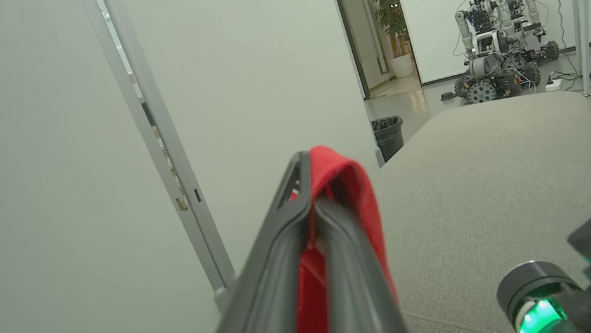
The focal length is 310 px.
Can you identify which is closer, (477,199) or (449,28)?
(477,199)

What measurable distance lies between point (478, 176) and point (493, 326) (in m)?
0.34

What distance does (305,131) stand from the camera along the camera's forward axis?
1145 mm

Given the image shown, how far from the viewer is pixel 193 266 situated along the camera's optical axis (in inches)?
31.11

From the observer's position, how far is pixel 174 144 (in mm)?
775

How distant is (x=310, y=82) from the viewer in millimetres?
1184

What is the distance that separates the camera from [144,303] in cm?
69.7

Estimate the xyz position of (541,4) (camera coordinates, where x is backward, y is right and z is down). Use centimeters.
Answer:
(-297.0, 256.2, -168.0)

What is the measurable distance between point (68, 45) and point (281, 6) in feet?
2.35

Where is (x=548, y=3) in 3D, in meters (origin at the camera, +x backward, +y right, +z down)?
(-2.931, 2.607, -1.669)

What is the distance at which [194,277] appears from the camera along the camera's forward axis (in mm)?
791

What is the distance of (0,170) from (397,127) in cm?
150.0

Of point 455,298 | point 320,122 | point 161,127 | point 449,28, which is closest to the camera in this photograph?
point 455,298

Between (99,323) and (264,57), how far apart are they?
2.713 feet

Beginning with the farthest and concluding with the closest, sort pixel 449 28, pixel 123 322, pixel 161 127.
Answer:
pixel 449 28, pixel 161 127, pixel 123 322

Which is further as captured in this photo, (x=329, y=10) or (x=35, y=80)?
(x=329, y=10)

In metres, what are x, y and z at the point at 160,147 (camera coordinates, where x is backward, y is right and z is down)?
(-0.752, -0.323, -0.046)

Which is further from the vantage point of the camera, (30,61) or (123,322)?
(123,322)

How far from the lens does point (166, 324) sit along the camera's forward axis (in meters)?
0.73

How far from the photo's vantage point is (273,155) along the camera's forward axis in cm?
101.3

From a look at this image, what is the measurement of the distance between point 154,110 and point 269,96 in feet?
1.26

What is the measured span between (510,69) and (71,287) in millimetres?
3153

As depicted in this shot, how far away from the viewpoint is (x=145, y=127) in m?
0.73
